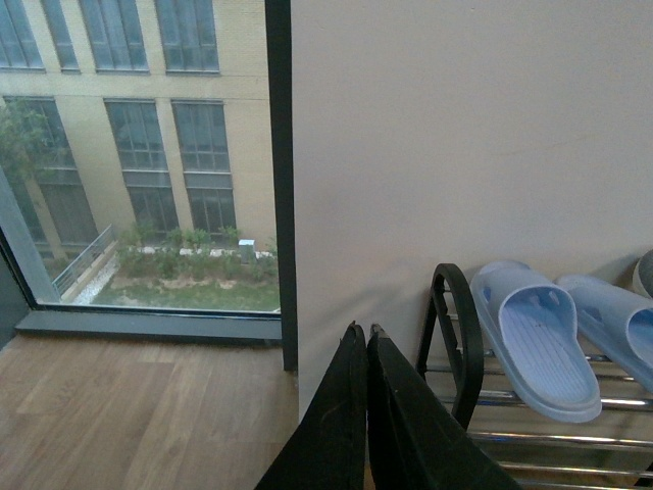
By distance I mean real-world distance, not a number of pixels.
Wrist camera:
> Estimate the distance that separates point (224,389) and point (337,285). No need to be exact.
581 millimetres.
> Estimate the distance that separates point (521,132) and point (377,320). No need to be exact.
312 millimetres.
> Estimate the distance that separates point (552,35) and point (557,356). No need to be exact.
326 millimetres.
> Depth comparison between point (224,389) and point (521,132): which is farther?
Point (224,389).
